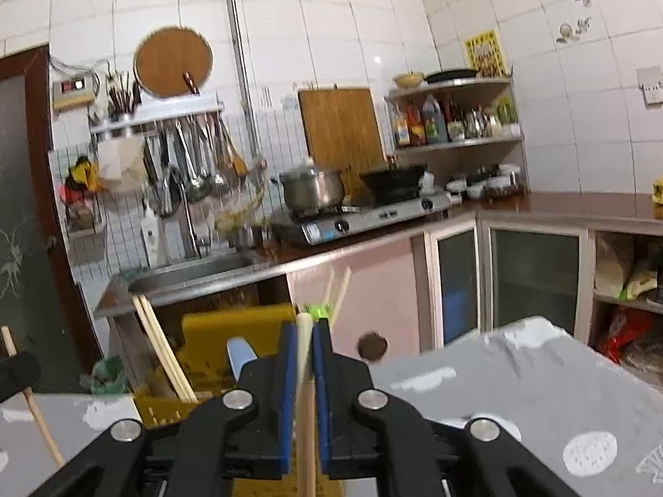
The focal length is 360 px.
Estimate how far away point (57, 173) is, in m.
1.312
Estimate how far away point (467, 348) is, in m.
0.441
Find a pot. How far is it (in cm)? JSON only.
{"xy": [312, 189], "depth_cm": 136.4}
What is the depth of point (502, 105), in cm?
170.0
